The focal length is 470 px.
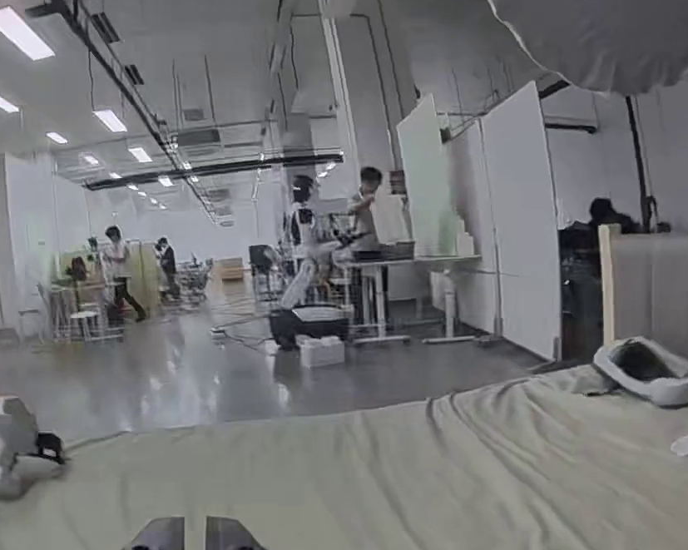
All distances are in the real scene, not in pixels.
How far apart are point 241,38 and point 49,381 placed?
565.7 centimetres

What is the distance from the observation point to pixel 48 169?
6.406m

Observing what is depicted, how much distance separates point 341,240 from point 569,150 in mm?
6164

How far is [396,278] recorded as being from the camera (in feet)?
18.395

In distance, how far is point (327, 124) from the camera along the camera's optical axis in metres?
7.467

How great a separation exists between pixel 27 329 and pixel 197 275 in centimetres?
264.8

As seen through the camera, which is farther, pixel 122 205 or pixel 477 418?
pixel 122 205

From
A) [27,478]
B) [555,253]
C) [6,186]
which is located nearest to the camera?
[27,478]

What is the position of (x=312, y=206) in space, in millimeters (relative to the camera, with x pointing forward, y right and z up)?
(4232, -269, 609)

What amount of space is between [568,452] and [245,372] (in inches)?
121.39

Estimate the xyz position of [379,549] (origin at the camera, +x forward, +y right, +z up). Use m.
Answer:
(0.530, 0.063, -0.335)

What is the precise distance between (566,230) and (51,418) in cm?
424.6

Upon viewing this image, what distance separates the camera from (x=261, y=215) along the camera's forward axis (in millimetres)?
7020

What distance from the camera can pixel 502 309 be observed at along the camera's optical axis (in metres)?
3.686

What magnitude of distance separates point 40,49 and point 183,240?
361.8 cm

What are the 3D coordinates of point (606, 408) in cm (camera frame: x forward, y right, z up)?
(93.3, 59.1, -26.3)

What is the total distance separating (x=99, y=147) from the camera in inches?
266.35

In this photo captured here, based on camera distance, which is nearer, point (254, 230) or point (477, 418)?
point (477, 418)

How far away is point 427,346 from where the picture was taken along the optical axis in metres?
3.947

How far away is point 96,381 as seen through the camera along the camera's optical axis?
3.511 metres

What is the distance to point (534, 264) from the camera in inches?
122.59

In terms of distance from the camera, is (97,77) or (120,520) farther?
(97,77)

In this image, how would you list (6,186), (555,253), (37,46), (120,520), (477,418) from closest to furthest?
(120,520) → (477,418) → (555,253) → (37,46) → (6,186)
